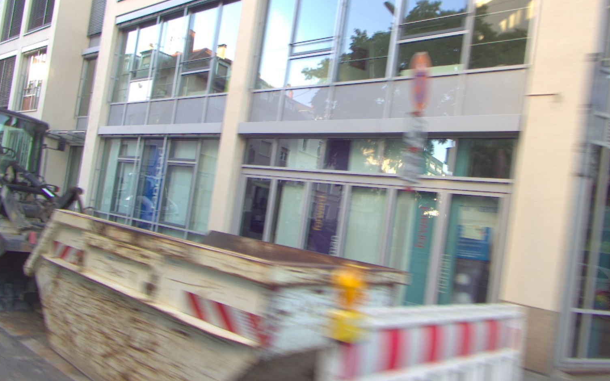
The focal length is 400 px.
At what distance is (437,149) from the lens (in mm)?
6524

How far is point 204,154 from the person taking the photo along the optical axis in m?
10.1

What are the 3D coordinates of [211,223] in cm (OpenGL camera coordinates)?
(-211, -73, -907)

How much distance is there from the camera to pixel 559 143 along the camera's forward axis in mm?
5166

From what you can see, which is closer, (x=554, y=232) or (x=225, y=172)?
(x=554, y=232)

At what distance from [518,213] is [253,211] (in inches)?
357

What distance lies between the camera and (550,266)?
16.5 feet

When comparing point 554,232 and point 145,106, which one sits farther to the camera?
point 145,106

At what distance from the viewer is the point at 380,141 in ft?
23.4

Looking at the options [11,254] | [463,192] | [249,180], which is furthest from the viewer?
[249,180]

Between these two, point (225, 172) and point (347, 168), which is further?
point (225, 172)

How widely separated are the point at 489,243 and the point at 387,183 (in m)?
1.89

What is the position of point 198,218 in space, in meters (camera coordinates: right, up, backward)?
(-2.61, -0.68, -10.01)

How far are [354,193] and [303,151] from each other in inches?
59.3

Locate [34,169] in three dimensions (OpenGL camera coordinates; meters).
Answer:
(-5.23, 0.38, -8.05)

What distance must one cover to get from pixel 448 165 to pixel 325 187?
7.94ft

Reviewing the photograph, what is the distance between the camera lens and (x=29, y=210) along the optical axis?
6.00 m

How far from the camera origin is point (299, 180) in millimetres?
8027

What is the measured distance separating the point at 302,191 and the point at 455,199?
3.10 meters

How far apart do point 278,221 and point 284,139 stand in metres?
2.59

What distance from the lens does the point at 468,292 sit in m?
5.96

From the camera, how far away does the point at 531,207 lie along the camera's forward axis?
5.24 meters

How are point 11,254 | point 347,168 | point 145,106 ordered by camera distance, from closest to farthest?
point 11,254 < point 347,168 < point 145,106
